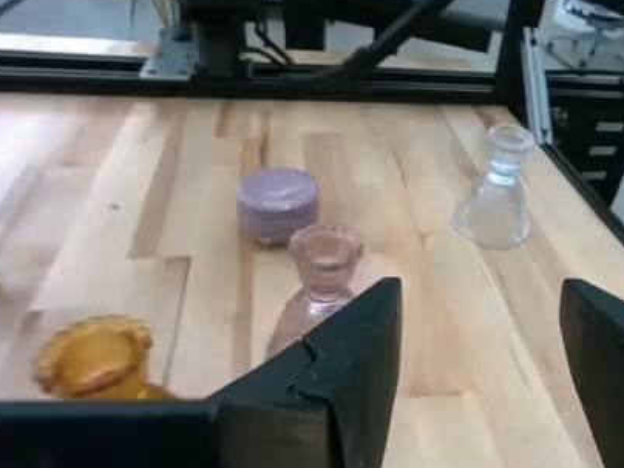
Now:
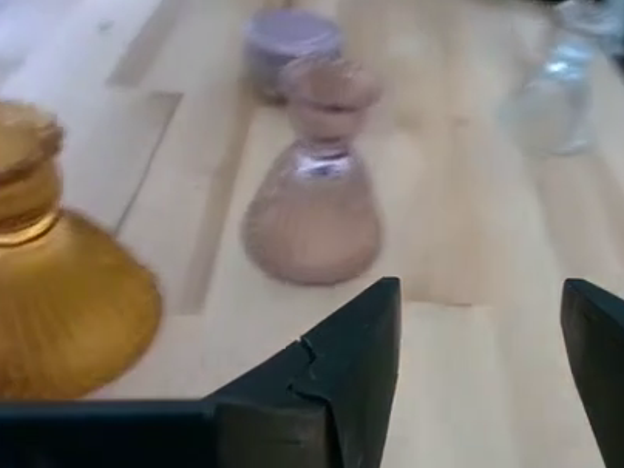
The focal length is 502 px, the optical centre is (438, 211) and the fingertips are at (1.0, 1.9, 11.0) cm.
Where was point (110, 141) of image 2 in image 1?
[142, 308]
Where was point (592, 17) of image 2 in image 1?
[516, 139]
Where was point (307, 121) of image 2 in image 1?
[311, 277]
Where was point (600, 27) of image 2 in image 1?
[523, 144]
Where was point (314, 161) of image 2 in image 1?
[319, 304]
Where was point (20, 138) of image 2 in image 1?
[123, 341]
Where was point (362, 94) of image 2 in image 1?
[350, 250]
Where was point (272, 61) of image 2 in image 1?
[264, 216]
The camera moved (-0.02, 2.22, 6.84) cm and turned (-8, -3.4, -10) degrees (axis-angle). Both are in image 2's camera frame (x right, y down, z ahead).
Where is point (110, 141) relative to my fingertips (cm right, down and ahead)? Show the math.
Same point in image 1: (142, 308)
Lens distortion: small
With the camera's turn undone = (142, 308) rotated by (8, 3.4, 10) degrees = (178, 187)
Shift in x = 178 - 110 = 68 px
Pixels from centre = 178 - 438 = -260 px
Depth = (focal length × move right - pixels from centre × move ahead) / shift = (502 × (-0.02) - (-260) × 6.84) / 68 = (-10.04 - (-1778.4)) / 68 = 1768.36 / 68 = 26.0 cm
Right of the camera ≈ -17.2 cm
Down from the camera ≈ -3.7 cm
Offset = (right, down, depth) - fingertips = (-17.2, -3.7, 26.0) - (1.0, 1.9, 11.0) = (-18.2, -5.6, 15.0) cm
Is that point where the fingertips would close? no
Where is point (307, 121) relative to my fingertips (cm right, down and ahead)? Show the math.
Same point in image 1: (311, 277)
Lens distortion: small
With the camera's turn undone = (311, 277) rotated by (8, 3.4, 10) degrees = (340, 186)
Shift in y = 186 - 121 = 65 px
Pixels from centre = 186 - 211 = -25 px
Depth = (focal length × move down - pixels from centre × move ahead) / shift = (502 × 2.22 - (-25) × 6.84) / 65 = (1114.44 - (-171)) / 65 = 1285.44 / 65 = 19.8 cm
Right of the camera = (x - centre x) × depth / focal length = (307 - 438) × 19.8 / 502 = -5.2 cm
Down from the camera = (y - centre y) × depth / focal length = (121 - 211) × 19.8 / 502 = -3.5 cm
Offset = (right, down, depth) - fingertips = (-5.2, -3.5, 19.8) - (1.0, 1.9, 11.0) = (-6.2, -5.4, 8.8) cm
Is that point where the fingertips would close? no
